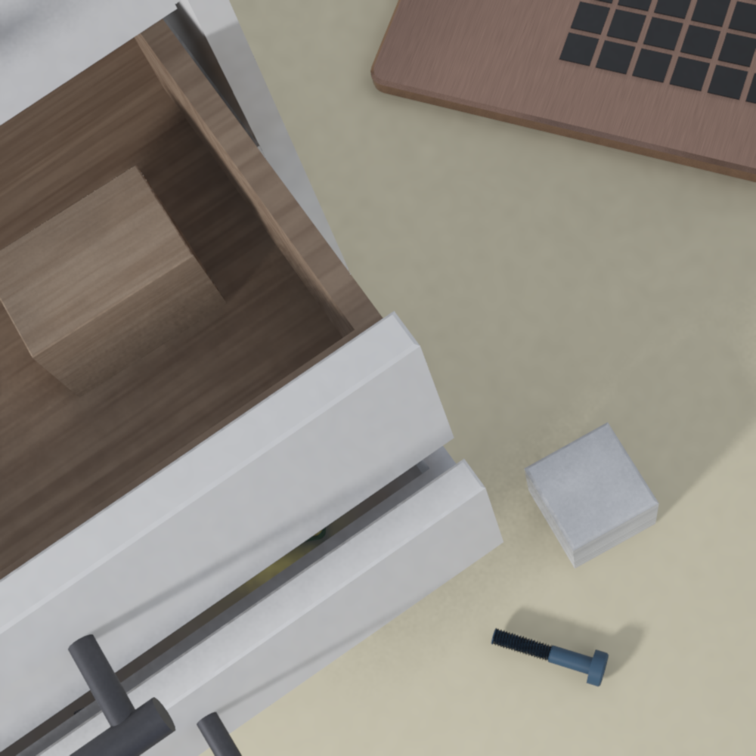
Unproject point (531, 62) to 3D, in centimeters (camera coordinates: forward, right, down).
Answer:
(67.5, 7.8, -16.1)

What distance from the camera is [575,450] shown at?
1.884ft

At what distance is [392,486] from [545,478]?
92mm

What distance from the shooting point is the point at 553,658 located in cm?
57.7

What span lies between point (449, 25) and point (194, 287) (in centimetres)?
32.8

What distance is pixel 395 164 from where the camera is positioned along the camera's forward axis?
681 mm

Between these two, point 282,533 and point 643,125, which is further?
point 643,125

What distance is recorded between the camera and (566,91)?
66.6 centimetres

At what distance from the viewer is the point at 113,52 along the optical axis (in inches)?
17.28

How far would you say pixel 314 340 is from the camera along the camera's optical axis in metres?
0.428

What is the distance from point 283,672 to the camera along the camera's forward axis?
0.461 metres

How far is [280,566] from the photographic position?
1.660 feet

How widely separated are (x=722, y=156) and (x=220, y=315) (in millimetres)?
312

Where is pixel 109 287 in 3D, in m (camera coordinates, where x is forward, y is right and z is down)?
(0.401, -0.081, -0.027)

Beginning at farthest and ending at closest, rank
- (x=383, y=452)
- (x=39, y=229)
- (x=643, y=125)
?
(x=643, y=125) → (x=39, y=229) → (x=383, y=452)

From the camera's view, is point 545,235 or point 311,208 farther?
point 545,235

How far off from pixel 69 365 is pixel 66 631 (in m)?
0.095
